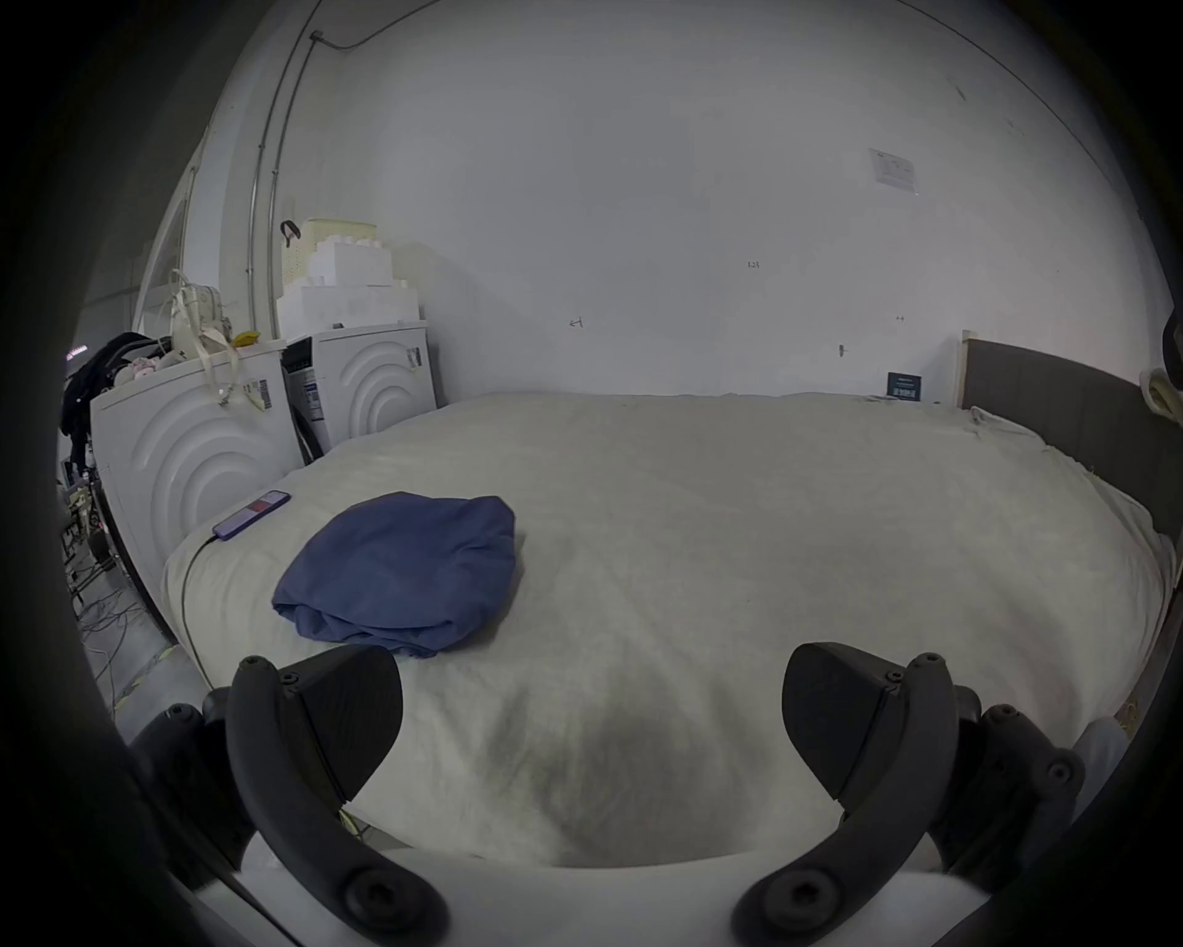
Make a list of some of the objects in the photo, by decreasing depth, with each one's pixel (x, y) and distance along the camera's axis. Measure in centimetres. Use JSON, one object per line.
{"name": "white washing machine", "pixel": [348, 383], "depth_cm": 87.2}
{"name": "white foam block", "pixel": [339, 263], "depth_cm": 79.4}
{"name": "white foam block", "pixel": [302, 311], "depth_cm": 70.5}
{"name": "folded blue cloth", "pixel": [413, 574], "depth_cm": 24.4}

